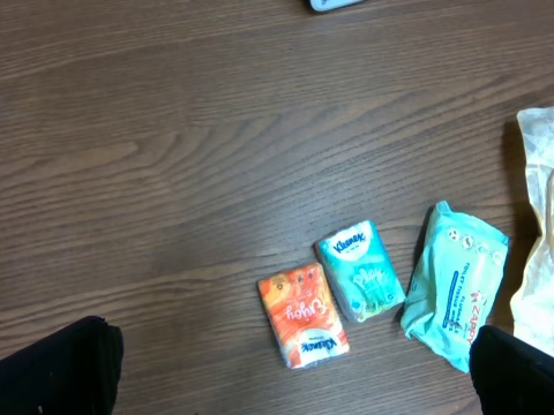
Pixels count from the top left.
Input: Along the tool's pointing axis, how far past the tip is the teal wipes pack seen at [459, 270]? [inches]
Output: Roughly 7.5 in.
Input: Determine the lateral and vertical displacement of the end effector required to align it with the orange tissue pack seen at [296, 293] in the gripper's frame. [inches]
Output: The in-plane displacement from the gripper axis to the orange tissue pack seen at [296, 293] amounts to 0.1 in to the right and 4.6 in down.
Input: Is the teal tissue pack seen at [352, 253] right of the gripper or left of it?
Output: Right for the teal tissue pack seen at [352, 253].
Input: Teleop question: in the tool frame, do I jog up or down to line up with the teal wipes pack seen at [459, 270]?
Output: In the gripper's frame, pointing straight at the teal wipes pack seen at [459, 270] requires the gripper to move down.
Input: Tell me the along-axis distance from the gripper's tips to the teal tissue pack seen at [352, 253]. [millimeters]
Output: The teal tissue pack seen at [352, 253] is 185 mm ahead.
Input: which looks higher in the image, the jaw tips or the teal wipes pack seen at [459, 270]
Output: In the image, the teal wipes pack seen at [459, 270] appears higher than the jaw tips.
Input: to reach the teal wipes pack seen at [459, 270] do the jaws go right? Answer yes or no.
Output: yes
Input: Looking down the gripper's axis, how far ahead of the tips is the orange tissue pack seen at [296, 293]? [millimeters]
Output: 163 mm in the pointing direction.
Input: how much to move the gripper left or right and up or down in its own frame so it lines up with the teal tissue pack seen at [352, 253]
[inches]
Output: The sideways and vertical offset from the gripper's axis to the teal tissue pack seen at [352, 253] is 1.9 in to the right and 3.7 in down.
